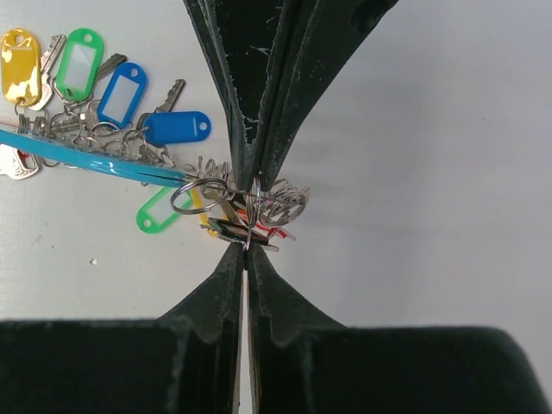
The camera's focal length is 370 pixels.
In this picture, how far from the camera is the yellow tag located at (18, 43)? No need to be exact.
24cm
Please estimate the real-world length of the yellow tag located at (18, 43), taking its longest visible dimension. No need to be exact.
5cm
